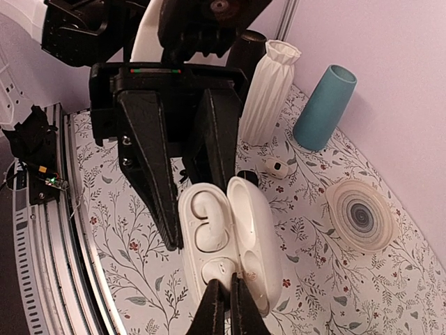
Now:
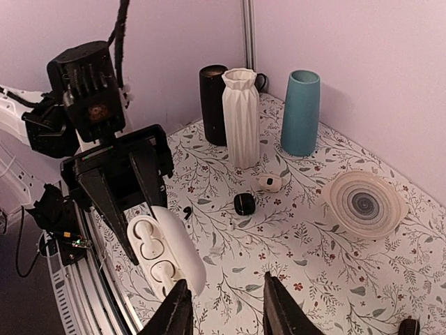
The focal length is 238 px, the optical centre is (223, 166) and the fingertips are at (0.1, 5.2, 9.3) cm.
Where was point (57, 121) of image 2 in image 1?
[94, 17]
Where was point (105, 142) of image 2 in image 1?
[174, 60]
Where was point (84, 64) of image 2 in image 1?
out of view
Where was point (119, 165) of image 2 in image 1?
[180, 100]
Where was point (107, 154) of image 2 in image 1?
[171, 78]
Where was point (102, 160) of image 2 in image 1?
[162, 84]
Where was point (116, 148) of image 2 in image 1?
[186, 75]
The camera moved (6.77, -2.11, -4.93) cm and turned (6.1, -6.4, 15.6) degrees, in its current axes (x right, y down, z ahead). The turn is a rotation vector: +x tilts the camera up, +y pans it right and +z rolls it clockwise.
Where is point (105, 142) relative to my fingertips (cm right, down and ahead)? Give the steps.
Same point in image 1: (174, 60)
Lens distortion: too large to triangulate
Depth by eye ~ 18.7 cm
Right of the camera ~ -10.2 cm
Down from the camera ~ -2.1 cm
Offset = (right, down, depth) - fingertips = (-10.2, -2.1, 18.7) - (0.1, 5.2, 9.3) = (-10.3, -7.3, 9.4) cm
Between the fingers? no
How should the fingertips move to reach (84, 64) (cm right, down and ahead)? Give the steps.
Same point in image 1: out of view, so can't triangulate
Depth by eye ~ 18.3 cm
Right of the camera ~ -13.1 cm
Down from the camera ~ -9.5 cm
Offset = (right, down, depth) - fingertips = (-13.1, -9.5, 18.3) - (0.1, 5.2, 9.3) = (-13.2, -14.7, 9.0) cm
Between the fingers? no
